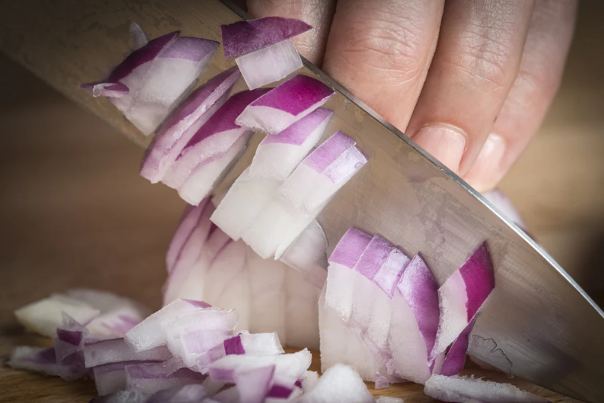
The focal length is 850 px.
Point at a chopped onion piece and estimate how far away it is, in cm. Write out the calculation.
Position in the image: (155, 77)
Endpoints: (116, 105), (207, 40)
Size in pixels = √((207 - 116)² + (105 - 40)²) = 112 px
Actual size ≈ 2.2 cm
Depth = focal length × actual size / size in pixels = 850 × 2.2 / 112 = 16.7 cm
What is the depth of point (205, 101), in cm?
16.2
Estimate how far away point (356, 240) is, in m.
0.16
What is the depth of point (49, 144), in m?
0.24
